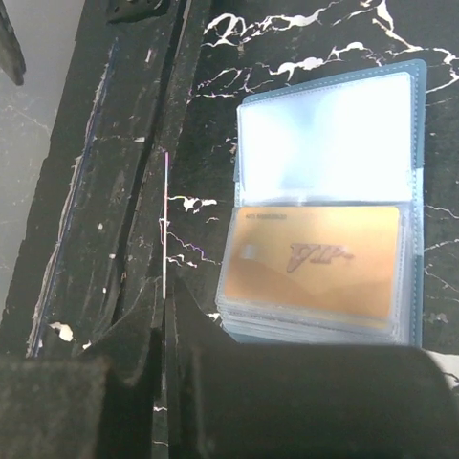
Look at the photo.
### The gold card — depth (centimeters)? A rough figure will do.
21 centimetres.

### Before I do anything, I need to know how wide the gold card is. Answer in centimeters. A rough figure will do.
5 centimetres.

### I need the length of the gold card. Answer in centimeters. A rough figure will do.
8 centimetres.

